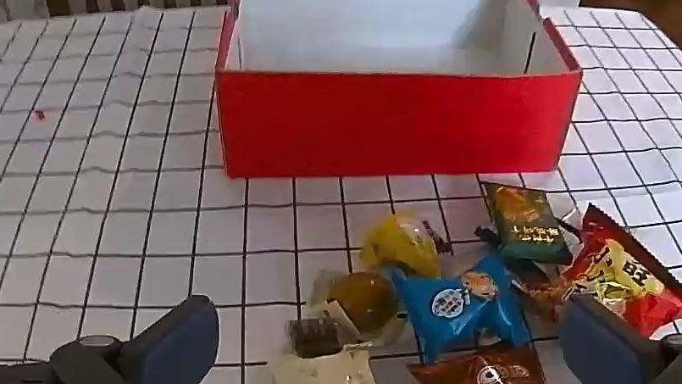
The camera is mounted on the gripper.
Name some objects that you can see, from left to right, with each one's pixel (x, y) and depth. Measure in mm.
1. small dark brown snack: [309, 338], 367 mm
2. brown round snack package: [368, 299], 401 mm
3. yellow snack package: [402, 241], 417 mm
4. blue snack bag: [444, 314], 370 mm
5. dark green snack bag: [527, 227], 437 mm

